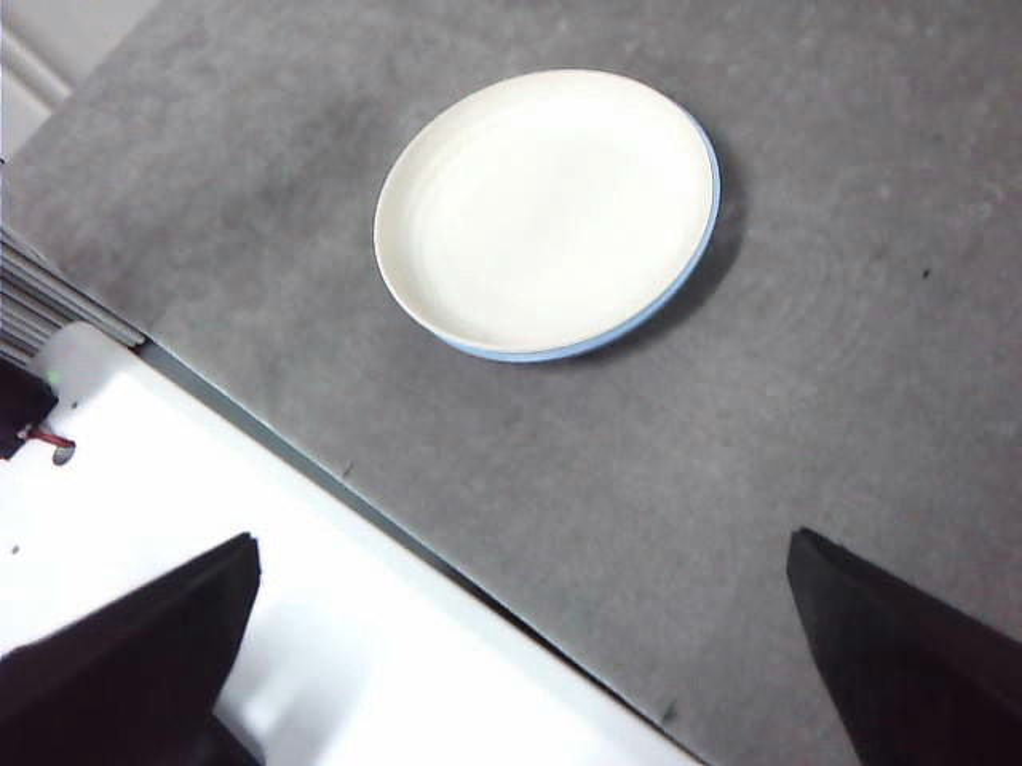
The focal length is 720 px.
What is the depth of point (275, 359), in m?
0.477
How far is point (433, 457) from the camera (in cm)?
40.7
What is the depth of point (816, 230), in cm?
39.3
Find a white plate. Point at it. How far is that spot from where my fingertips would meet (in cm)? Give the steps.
Where the fingertips would meet: at (529, 553), depth: about 12.3 cm
White plate: at (548, 211), depth: about 44.8 cm
Forward = object depth - fingertip depth = 44.8 - 12.3 = 32.5 cm
Right of the fingertips: about 1.4 cm
Down from the fingertips: about -13.5 cm
Total distance = sqrt(forward^2 + right^2 + down^2) = sqrt(32.5^2 + 1.4^2 + (-13.5)^2) = 35.2 cm
